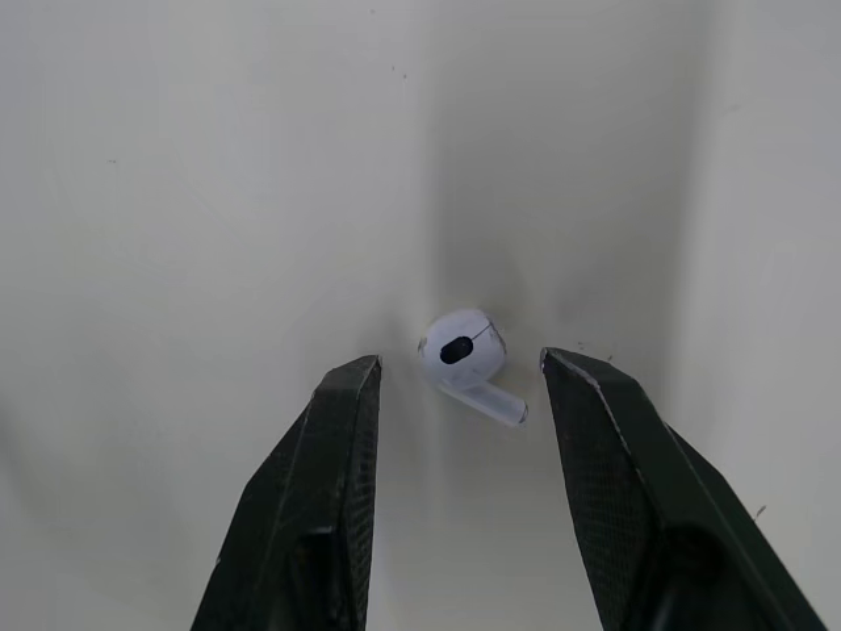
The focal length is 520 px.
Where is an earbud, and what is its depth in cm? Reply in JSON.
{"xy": [463, 349], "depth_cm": 10.0}
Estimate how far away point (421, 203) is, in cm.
9.5
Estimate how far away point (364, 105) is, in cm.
8.9
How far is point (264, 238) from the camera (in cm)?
9.8
